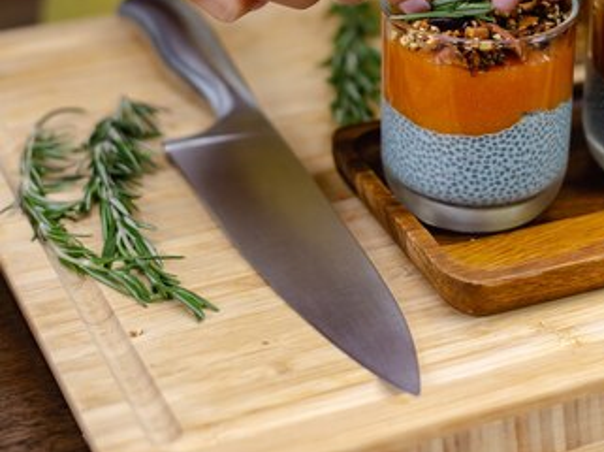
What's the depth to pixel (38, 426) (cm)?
84.4

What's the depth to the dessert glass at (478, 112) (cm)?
86.4

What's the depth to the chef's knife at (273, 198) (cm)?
92.9

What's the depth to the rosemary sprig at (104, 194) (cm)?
92.4

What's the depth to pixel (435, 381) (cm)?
81.8

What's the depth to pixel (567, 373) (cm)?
81.9

